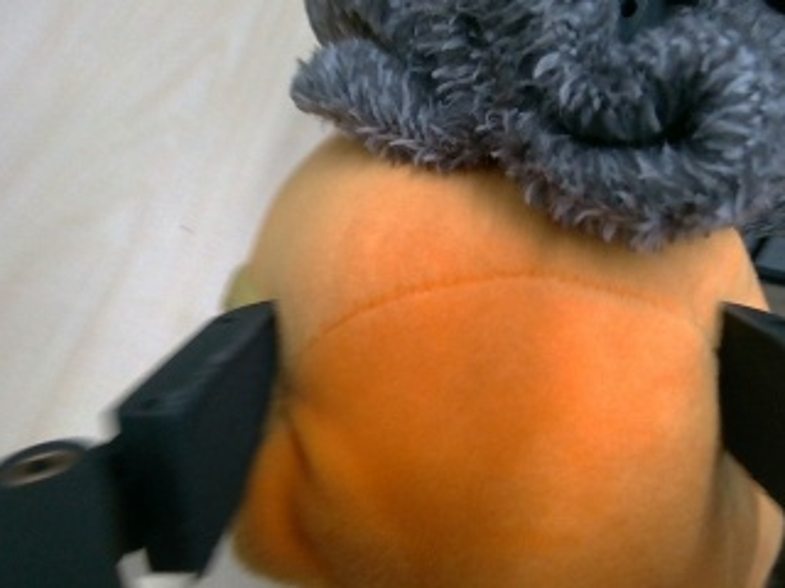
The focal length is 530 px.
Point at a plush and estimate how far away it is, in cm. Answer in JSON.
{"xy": [499, 263], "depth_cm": 8.0}
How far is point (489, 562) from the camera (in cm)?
7.3
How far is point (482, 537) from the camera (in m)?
0.07
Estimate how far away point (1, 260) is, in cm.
19.8
